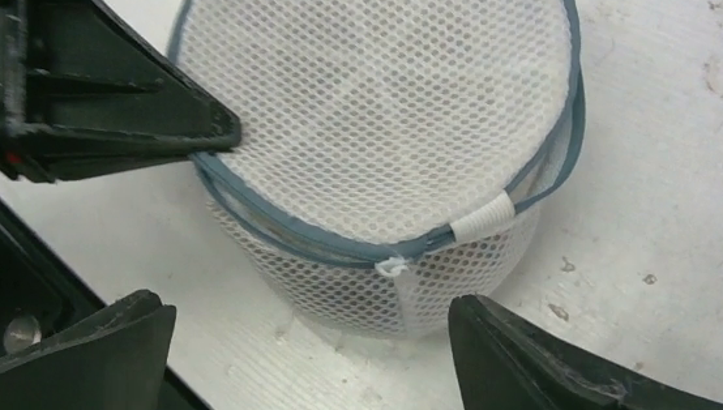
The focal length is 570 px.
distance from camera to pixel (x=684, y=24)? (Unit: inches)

12.5 inches

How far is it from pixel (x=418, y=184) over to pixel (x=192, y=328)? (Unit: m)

0.196 meters

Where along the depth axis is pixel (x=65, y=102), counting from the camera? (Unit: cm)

20.6 centimeters

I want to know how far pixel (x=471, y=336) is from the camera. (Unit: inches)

5.3 inches

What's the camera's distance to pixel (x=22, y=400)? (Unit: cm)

7.4 centimeters

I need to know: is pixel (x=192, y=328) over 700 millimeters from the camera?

no

